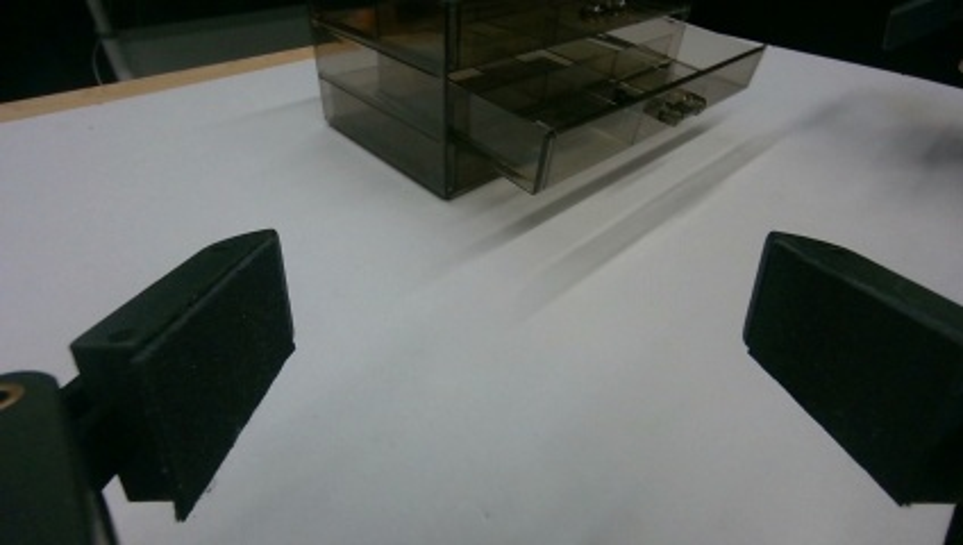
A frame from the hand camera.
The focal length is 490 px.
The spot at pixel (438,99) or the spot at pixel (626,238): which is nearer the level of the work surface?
spot at pixel (626,238)
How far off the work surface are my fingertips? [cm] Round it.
8
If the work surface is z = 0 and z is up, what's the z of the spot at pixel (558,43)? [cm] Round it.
8
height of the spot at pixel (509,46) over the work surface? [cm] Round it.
8
